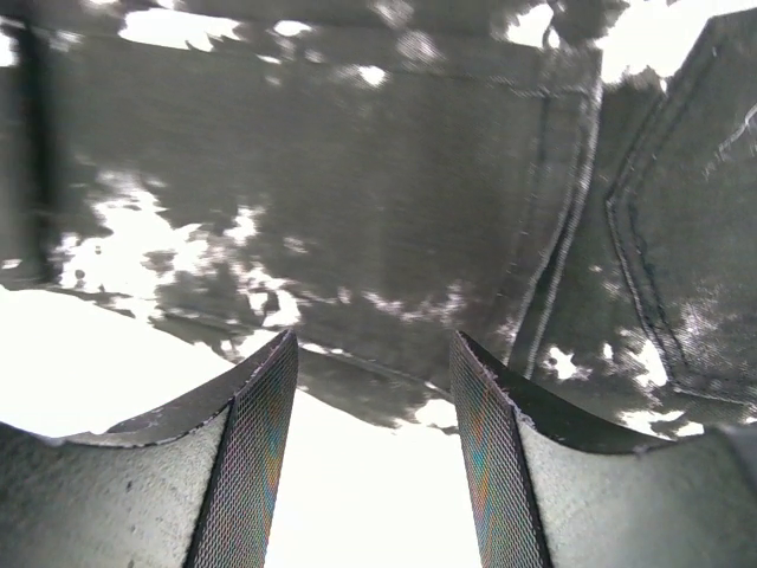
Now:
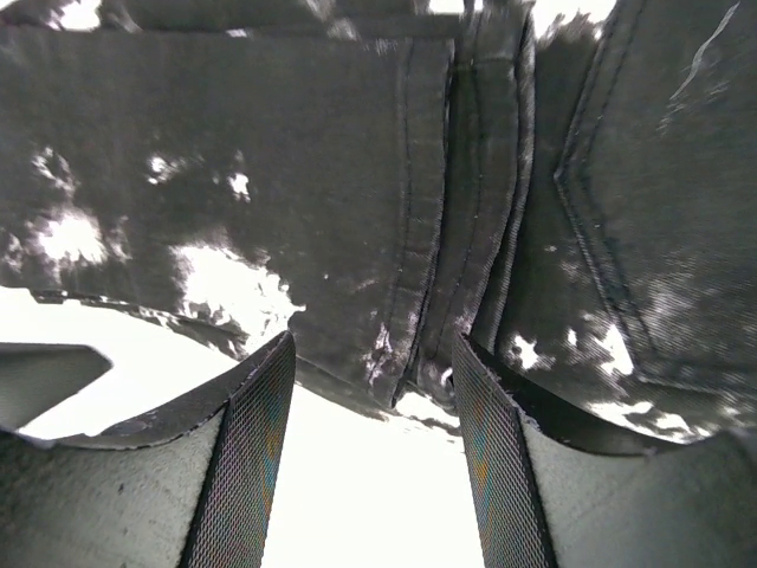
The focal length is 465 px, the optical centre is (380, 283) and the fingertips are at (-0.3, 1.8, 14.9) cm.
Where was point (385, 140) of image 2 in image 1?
[442, 152]
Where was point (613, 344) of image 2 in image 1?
[648, 358]
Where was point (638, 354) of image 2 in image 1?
[672, 367]
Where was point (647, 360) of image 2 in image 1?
[681, 373]
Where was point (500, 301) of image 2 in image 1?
[544, 314]
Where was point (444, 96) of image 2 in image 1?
[511, 118]
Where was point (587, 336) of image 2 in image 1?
[622, 350]
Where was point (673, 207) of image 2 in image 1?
[706, 242]
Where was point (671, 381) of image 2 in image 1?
[702, 392]
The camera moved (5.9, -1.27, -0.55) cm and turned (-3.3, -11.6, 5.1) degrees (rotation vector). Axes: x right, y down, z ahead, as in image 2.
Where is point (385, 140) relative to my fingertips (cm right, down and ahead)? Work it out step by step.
Same point in image 1: (442, 152)
Lens distortion: small
With the camera's turn undone = (442, 152) rotated by (3.3, 11.6, -5.1) degrees = (530, 106)
Parallax in x = 530 - 385 = 145 px
Pixels from centre = 530 - 380 = 150 px
Depth = (focal length · move right - pixels from centre · move ahead) / parallax = (465 · 5.9 - 150 · (-0.55)) / 145 = (2743.5 - (-82.5)) / 145 = 2826 / 145 = 19.5 cm
Right of the camera = (x - centre x) · depth / focal length = (385 - 380) · 19.5 / 465 = 0.2 cm
Down from the camera = (y - centre y) · depth / focal length = (140 - 283) · 19.5 / 465 = -6.0 cm
Offset = (right, down, depth) - fingertips = (0.2, -6.0, 19.5) - (-0.3, 1.8, 14.9) = (0.5, -7.8, 4.6) cm
If I closed now, would that point be between the fingertips? no
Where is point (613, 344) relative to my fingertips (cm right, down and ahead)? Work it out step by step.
Same point in image 1: (648, 358)
Lens distortion: small
With the camera's turn undone = (648, 358) rotated by (3.3, 11.6, -5.1) degrees = (795, 308)
Parallax in x = 795 - 613 = 182 px
Pixels from centre = 795 - 380 = 415 px
Depth = (focal length · move right - pixels from centre · move ahead) / parallax = (465 · 5.9 - 415 · (-0.55)) / 182 = (2743.5 - (-228.25)) / 182 = 2971.75 / 182 = 16.3 cm
Right of the camera = (x - centre x) · depth / focal length = (613 - 380) · 16.3 / 465 = 8.2 cm
Down from the camera = (y - centre y) · depth / focal length = (344 - 283) · 16.3 / 465 = 2.1 cm
Offset = (right, down, depth) - fingertips = (8.2, 2.1, 16.3) - (-0.3, 1.8, 14.9) = (8.5, 0.3, 1.4) cm
If I closed now, would that point be between the fingertips? no
